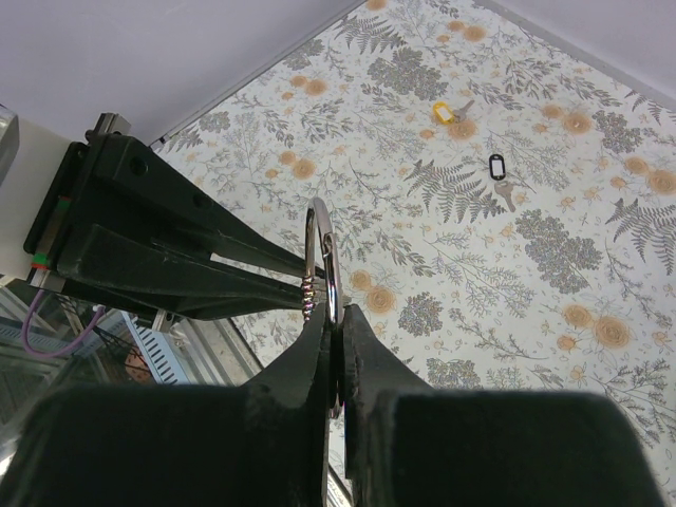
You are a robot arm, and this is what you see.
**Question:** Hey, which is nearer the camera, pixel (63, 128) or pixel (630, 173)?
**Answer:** Pixel (630, 173), I think.

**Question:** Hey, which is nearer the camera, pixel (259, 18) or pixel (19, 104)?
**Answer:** Pixel (19, 104), I think.

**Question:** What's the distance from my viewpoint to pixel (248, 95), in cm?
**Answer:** It's about 78.2cm away.

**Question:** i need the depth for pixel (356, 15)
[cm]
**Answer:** Close to 82.1cm.

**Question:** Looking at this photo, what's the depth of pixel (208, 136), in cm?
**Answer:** The depth is 75.7cm.

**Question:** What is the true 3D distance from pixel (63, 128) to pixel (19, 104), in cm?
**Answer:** About 7.3cm apart.

